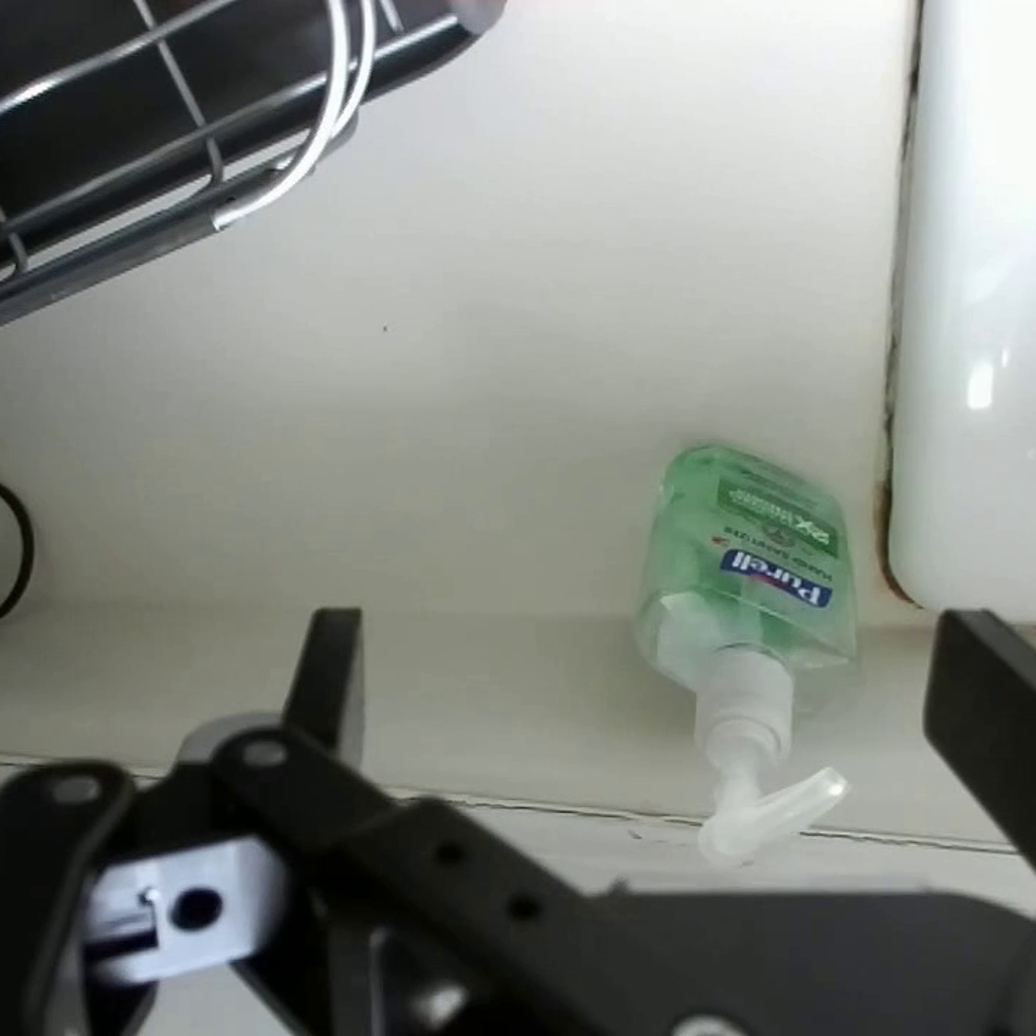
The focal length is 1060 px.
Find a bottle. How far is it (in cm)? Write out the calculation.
Pixel: (747, 580)
Edges: (646, 656), (852, 656)
Span in the image = 852 - 646 = 206 px
Physical span ≈ 6.1 cm
Distance from the camera = focal length · physical span / span in the image = 1060 · 6.1 / 206 = 31.4 cm
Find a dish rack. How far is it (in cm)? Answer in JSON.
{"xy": [101, 148], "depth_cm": 34.9}
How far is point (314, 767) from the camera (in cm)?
11.3
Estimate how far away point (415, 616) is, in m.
0.476
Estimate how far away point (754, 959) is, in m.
0.086
